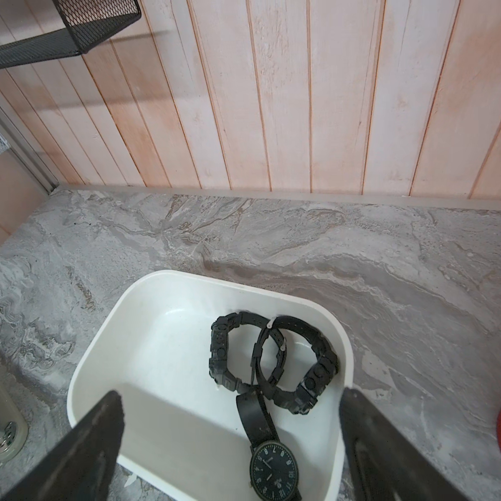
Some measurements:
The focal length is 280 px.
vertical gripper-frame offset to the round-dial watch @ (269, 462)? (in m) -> Down: 0.167 m.
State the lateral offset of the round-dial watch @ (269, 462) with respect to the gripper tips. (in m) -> Right: 0.028 m.
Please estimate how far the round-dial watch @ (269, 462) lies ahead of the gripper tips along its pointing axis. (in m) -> 0.072 m.
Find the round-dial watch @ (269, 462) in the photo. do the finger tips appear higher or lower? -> Higher.
